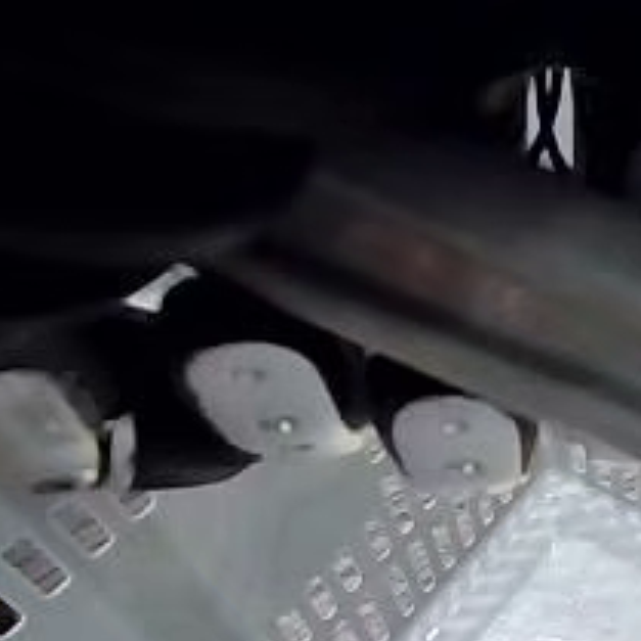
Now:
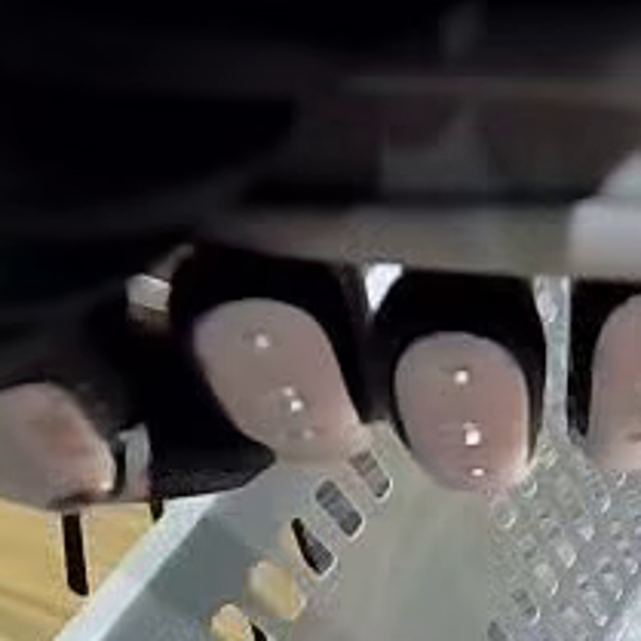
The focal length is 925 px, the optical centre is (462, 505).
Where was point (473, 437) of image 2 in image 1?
moved
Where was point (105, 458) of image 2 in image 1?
on the gripper
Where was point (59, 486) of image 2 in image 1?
on the gripper
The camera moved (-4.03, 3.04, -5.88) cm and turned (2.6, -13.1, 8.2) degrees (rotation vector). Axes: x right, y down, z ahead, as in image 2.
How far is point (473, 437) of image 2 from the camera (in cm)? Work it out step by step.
Same point in image 1: it moved, so can't triangulate
Estimated depth ≈ 9.1 cm
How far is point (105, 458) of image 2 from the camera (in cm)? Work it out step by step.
Same point in image 1: it moves with the camera, so can't triangulate
Estimated depth ≈ 8.8 cm
